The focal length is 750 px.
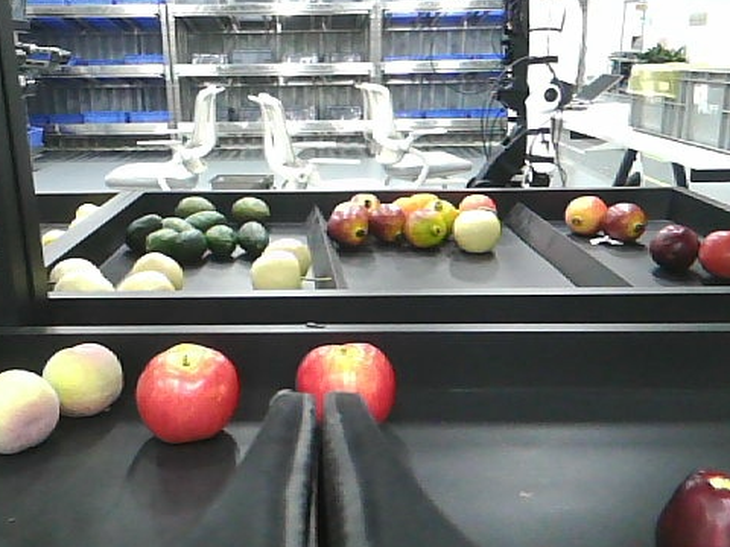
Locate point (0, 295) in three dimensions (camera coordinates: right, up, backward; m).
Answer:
(-0.420, -0.026, -0.847)

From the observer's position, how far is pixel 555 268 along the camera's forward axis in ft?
4.368

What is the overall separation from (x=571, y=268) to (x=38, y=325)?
2.714ft

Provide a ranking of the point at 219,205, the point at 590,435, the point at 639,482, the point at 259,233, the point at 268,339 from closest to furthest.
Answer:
1. the point at 639,482
2. the point at 590,435
3. the point at 268,339
4. the point at 259,233
5. the point at 219,205

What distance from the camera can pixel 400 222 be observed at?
57.11 inches

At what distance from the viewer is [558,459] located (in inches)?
28.55

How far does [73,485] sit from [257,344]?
25.0cm

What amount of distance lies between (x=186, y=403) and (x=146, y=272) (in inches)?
14.46

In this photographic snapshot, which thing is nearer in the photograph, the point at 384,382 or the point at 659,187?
the point at 384,382

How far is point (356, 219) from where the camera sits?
55.70 inches

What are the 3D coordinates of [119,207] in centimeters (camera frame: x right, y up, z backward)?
(-48.8, 13.1, -146.5)

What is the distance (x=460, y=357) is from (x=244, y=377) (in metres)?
0.246

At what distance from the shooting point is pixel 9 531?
597 mm

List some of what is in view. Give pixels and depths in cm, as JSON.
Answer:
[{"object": "dark red apple", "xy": [718, 535], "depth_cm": 51.3}]

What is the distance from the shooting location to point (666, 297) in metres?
0.967

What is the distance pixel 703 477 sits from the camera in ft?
1.788

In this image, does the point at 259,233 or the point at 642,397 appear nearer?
the point at 642,397

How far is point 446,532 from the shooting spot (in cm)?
8.0
